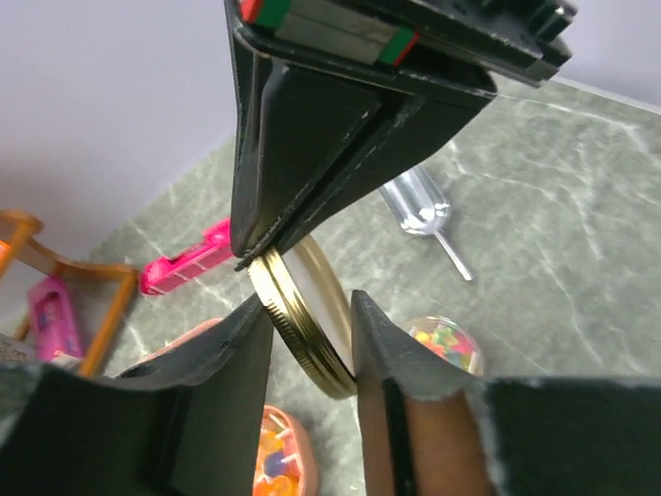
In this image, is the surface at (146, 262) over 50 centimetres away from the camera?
yes
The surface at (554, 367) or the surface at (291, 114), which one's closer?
the surface at (291, 114)
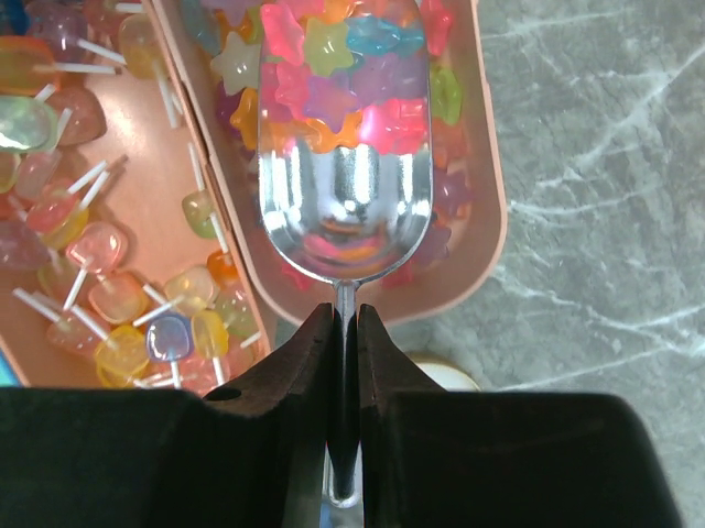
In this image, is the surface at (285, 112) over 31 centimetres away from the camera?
no
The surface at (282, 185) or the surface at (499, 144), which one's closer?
the surface at (282, 185)
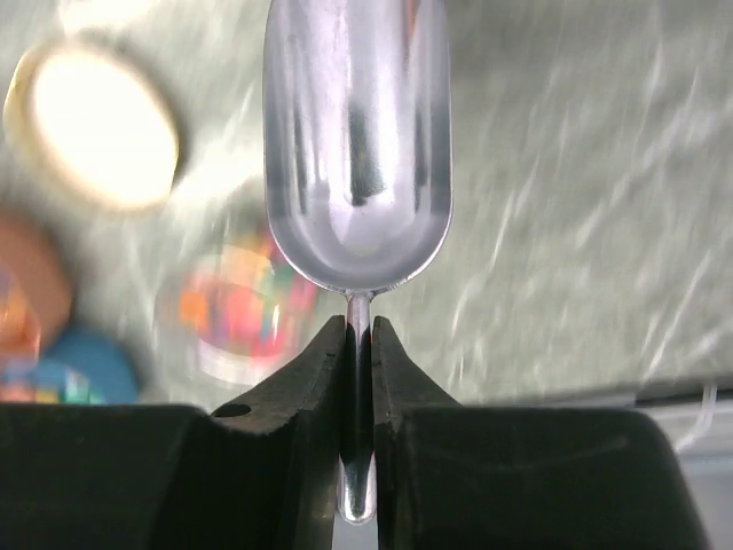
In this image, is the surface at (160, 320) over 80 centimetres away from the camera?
no
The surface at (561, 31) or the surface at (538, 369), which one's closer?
the surface at (561, 31)
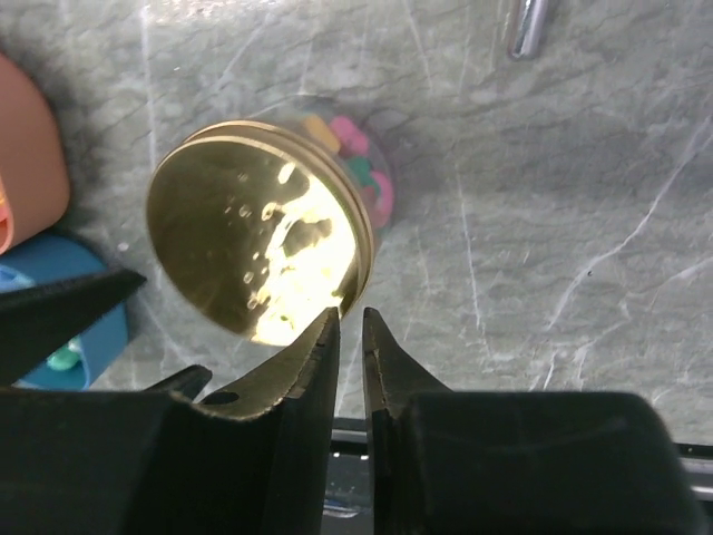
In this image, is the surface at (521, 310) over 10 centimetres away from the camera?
yes
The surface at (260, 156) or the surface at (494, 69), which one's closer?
the surface at (260, 156)
